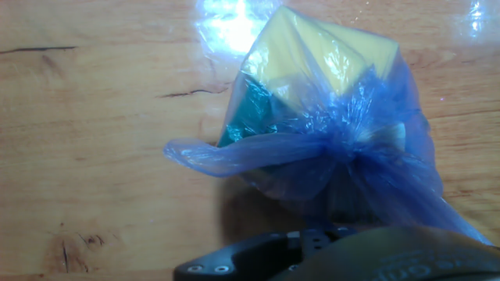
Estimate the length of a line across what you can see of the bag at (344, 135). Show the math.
True size ≈ 18.6 cm
Edges: (320, 216), (375, 34)
Apparent size = √((375 − 320)² + (216 − 34)²) = 190 px
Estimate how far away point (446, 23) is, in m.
0.402
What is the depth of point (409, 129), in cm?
33.3
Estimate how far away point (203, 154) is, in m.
0.252
